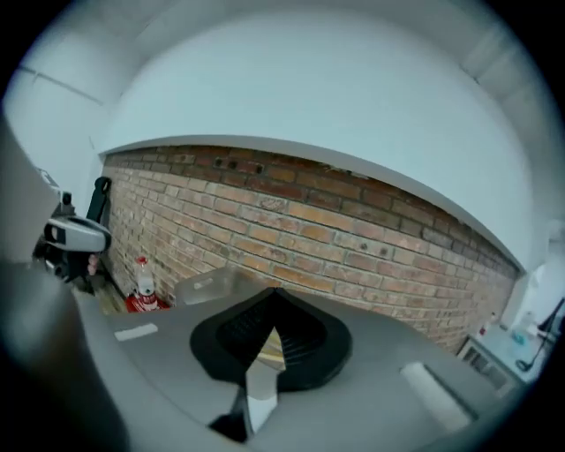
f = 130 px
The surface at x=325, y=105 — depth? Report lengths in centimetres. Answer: I'd estimate 30.0 cm.
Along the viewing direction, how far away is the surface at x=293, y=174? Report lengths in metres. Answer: The depth is 0.459 m.
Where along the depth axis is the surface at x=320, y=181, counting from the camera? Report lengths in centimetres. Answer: Roughly 44.3 cm.
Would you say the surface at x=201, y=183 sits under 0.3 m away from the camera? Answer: No
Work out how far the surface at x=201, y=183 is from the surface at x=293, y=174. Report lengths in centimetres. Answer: Approximately 40.1 cm.
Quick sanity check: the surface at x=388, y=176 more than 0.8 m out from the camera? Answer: No
